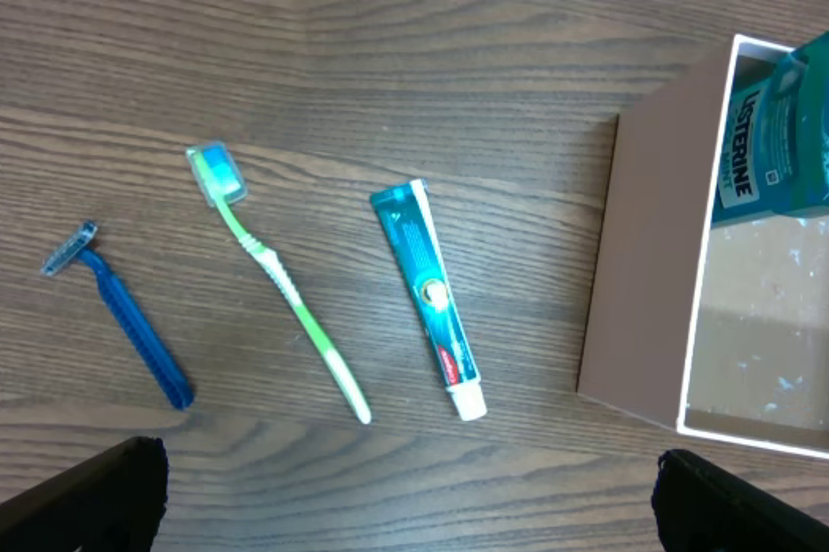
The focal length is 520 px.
Centering the claw on the teal bottle located at 820,119 means moving it 166mm to the right and 43mm up.
The separation between the fingertips and the toothpaste located at 401,203 measures 228mm.
Depth-wise, along the approach, the teal bottle located at 820,119 lies in front of the fingers by 143mm.
